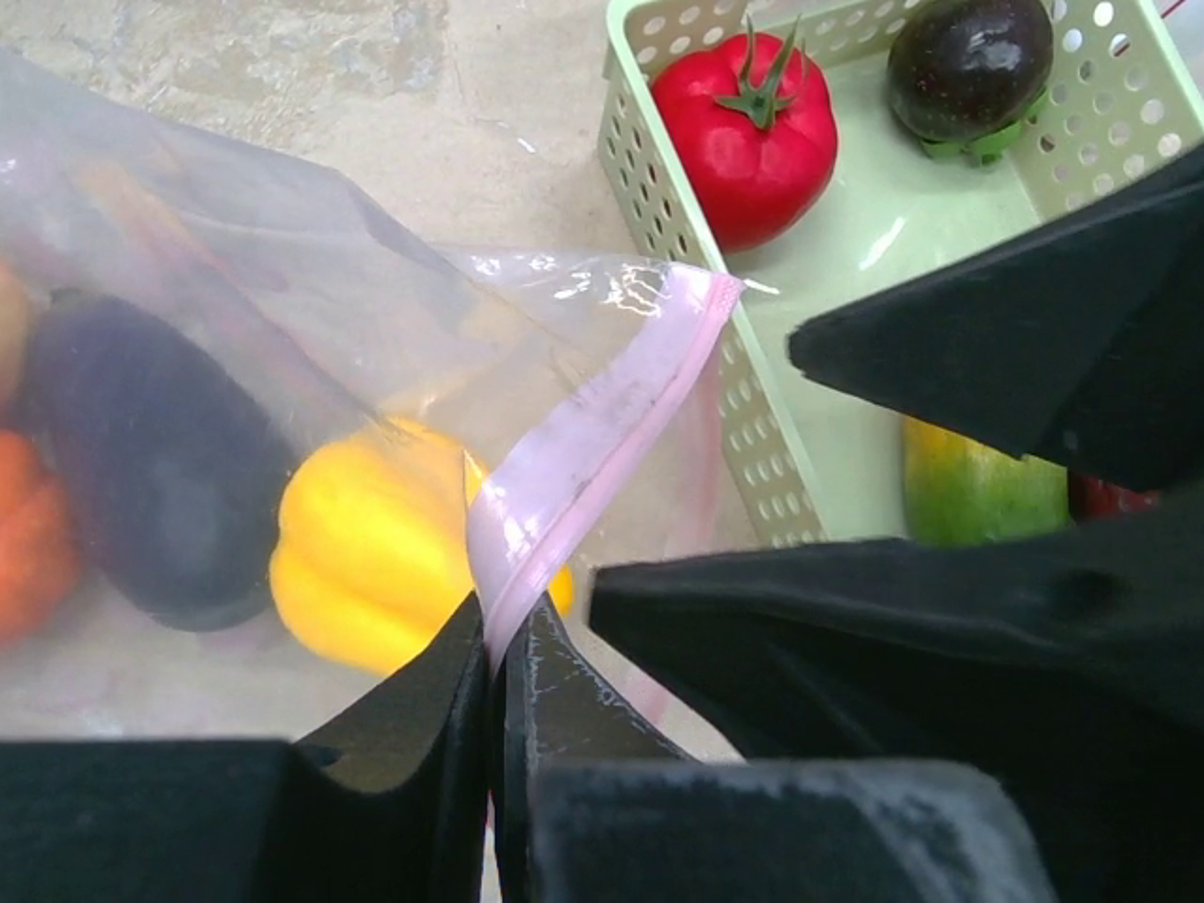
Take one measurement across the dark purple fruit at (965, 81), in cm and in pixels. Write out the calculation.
Actual size ≈ 6.3 cm
Endpoints: (887, 81), (1046, 81)
Size in the image = 1046 - 887 = 159 px
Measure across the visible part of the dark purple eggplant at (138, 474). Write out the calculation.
Actual size ≈ 7.6 cm
Endpoints: (81, 532), (232, 381)
Size in the image = √((232 - 81)² + (532 - 381)²) = 214 px
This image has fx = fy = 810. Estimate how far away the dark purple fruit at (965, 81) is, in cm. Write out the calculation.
Distance from the camera = focal length · actual size / size in the image = 810 · 6.3 / 159 = 32.1 cm
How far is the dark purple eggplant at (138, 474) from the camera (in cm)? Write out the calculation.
Distance from the camera = focal length · actual size / size in the image = 810 · 7.6 / 214 = 28.8 cm
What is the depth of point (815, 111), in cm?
30.5
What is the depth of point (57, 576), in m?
0.291
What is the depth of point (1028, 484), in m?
0.300
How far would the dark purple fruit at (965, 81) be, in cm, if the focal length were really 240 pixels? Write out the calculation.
Distance from the camera = focal length · actual size / size in the image = 240 · 6.3 / 159 = 9.5 cm
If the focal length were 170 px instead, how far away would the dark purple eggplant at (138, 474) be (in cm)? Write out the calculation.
Distance from the camera = focal length · actual size / size in the image = 170 · 7.6 / 214 = 6.0 cm
